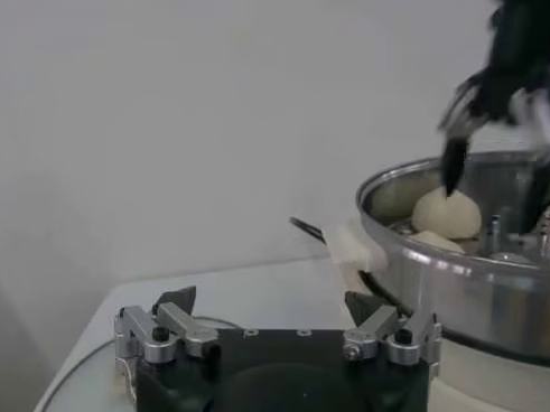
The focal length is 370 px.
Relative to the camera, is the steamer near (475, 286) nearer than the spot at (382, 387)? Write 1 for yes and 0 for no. 0
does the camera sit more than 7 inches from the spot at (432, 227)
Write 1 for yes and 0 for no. 1
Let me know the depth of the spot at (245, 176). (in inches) 24.3
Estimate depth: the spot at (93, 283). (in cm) 66.4
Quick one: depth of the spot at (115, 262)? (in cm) 65.4
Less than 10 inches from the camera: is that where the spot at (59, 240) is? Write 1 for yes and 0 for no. 0
